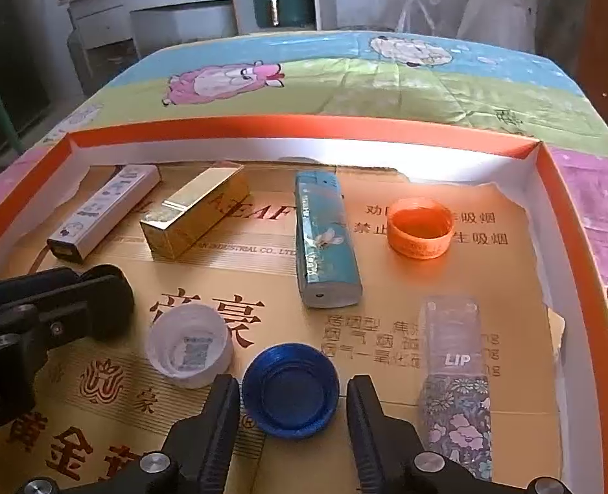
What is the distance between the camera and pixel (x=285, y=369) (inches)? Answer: 4.9
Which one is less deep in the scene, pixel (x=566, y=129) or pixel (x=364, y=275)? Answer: pixel (x=364, y=275)
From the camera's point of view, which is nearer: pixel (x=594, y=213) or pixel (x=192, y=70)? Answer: pixel (x=594, y=213)
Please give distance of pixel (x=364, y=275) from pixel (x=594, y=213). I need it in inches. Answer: 6.0
